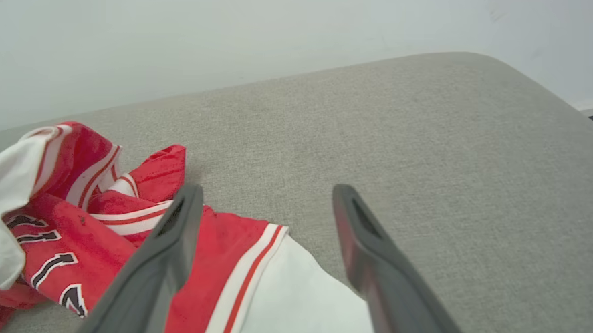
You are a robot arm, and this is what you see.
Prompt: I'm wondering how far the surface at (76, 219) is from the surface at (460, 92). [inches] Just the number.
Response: 15.6

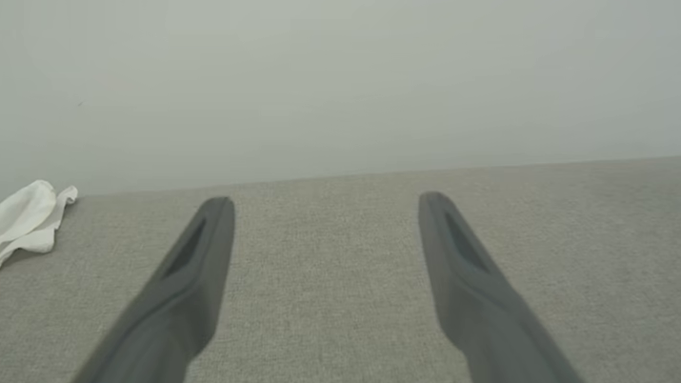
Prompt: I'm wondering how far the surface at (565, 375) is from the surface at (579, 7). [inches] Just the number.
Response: 25.1

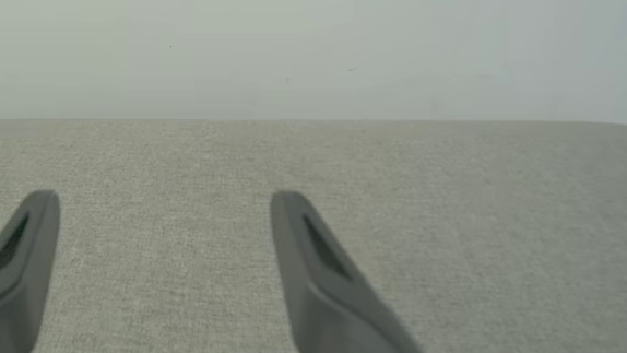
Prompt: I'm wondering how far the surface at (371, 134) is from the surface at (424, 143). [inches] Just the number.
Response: 1.5

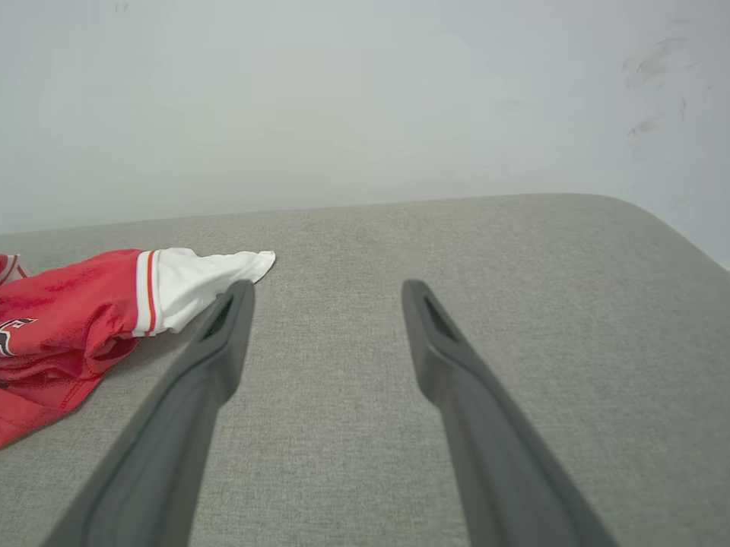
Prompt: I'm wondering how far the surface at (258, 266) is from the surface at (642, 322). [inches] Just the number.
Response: 12.5

